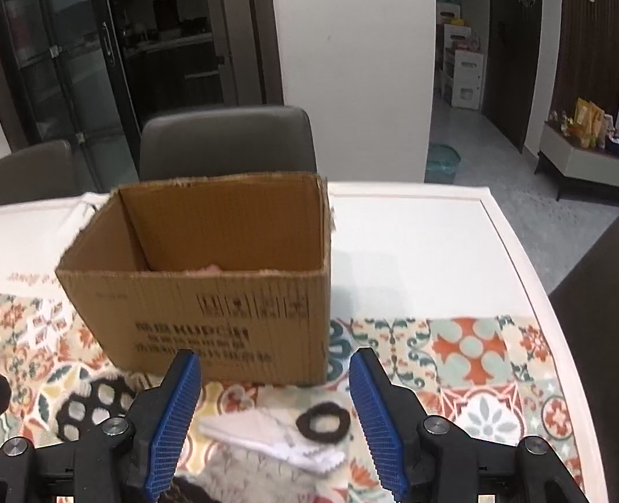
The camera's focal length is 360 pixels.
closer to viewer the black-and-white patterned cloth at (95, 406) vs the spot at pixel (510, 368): the black-and-white patterned cloth at (95, 406)
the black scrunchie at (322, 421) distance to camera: 0.297m
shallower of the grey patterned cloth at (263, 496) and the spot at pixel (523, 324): the grey patterned cloth at (263, 496)
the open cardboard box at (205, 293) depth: 0.246m
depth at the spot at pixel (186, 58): 2.902m
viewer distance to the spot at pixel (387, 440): 0.079m
